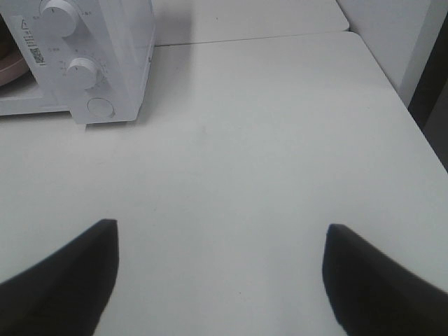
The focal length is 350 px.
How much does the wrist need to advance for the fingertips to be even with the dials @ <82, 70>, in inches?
14.2 inches
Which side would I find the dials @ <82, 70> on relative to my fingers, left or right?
left
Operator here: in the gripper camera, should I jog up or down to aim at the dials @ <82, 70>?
up
